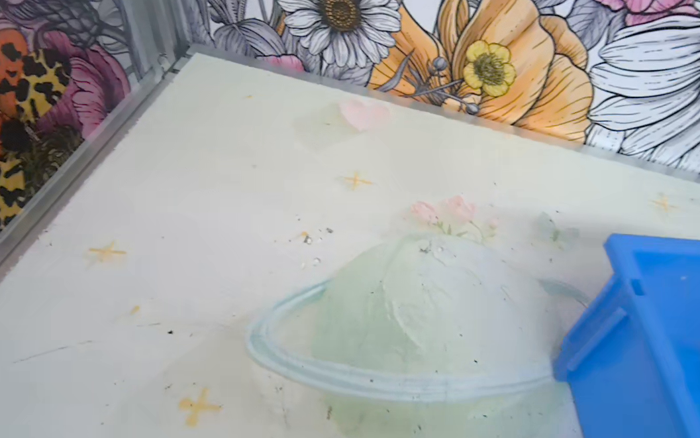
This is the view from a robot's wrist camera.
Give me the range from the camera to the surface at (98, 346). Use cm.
about 31.7 centimetres
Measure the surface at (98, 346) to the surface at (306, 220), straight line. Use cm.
about 16.2 centimetres
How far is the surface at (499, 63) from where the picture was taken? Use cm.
about 48.5 centimetres
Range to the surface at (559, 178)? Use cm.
about 44.4 centimetres
